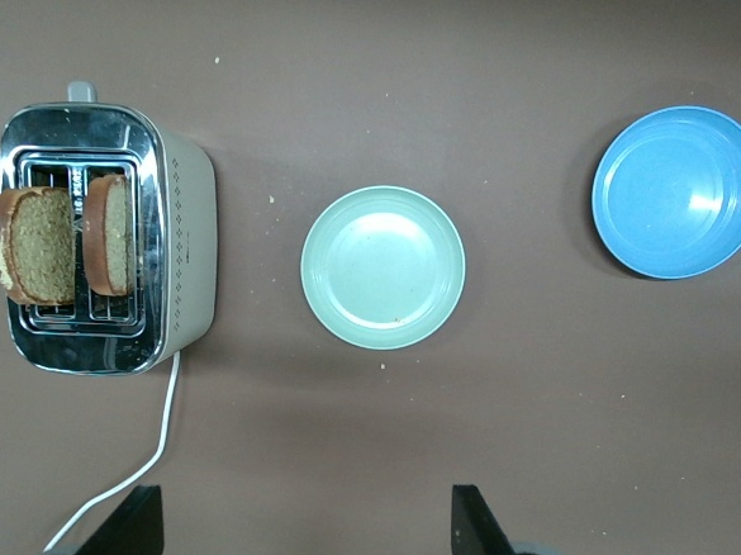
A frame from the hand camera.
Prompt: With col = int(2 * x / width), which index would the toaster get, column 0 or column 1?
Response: column 0

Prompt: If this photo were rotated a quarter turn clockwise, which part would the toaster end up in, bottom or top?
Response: top

